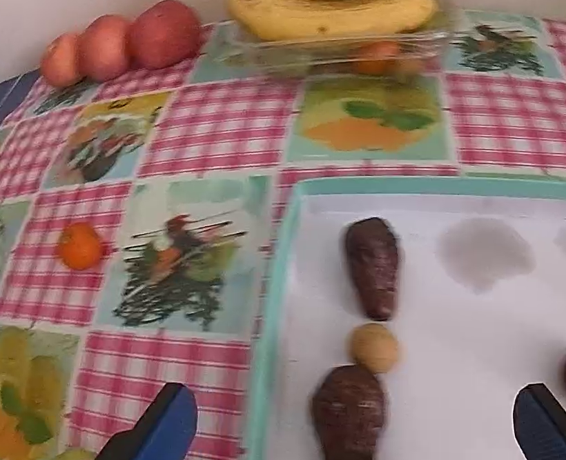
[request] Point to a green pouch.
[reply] I can't find the green pouch in this picture.
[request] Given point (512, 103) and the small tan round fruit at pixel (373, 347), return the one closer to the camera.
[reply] The small tan round fruit at pixel (373, 347).
